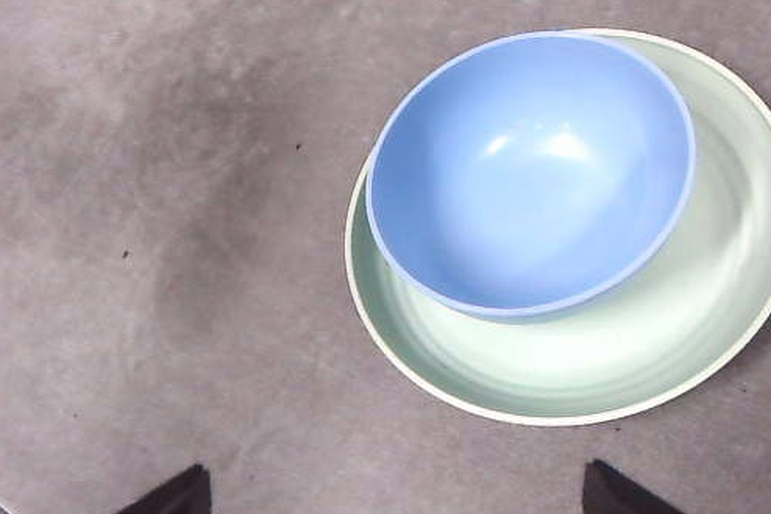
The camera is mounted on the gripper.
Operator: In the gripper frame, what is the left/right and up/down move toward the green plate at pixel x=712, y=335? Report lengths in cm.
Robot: 12.9 cm to the right, 4.0 cm down
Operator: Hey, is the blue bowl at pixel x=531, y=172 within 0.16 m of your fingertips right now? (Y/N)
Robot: N
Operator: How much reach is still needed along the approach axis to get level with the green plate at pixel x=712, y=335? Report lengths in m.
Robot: 0.163 m
